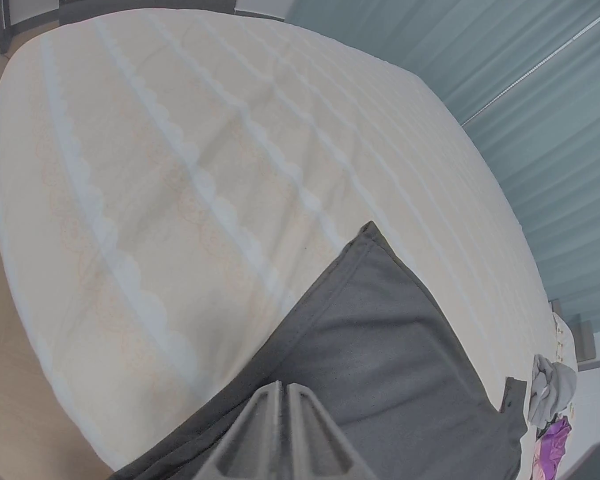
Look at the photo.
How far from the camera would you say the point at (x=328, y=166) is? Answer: About 238mm.
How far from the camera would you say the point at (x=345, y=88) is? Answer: About 371mm.
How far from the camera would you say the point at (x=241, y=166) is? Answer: About 184mm.
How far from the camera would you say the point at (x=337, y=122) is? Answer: About 291mm.
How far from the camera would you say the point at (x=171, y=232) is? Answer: About 136mm.
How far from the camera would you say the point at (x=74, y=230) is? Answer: About 105mm.
